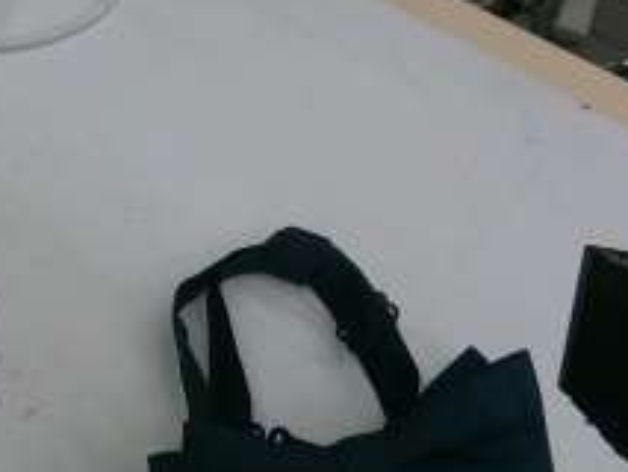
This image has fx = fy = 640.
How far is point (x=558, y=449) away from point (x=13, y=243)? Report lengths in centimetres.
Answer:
20.2cm
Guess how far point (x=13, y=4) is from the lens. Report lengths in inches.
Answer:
12.2in
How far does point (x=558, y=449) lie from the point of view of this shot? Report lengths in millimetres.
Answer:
222mm
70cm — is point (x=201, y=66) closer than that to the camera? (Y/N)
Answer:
Y
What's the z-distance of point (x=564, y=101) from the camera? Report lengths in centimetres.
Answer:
33.6cm
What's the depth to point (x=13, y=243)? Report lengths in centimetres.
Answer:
22.6cm
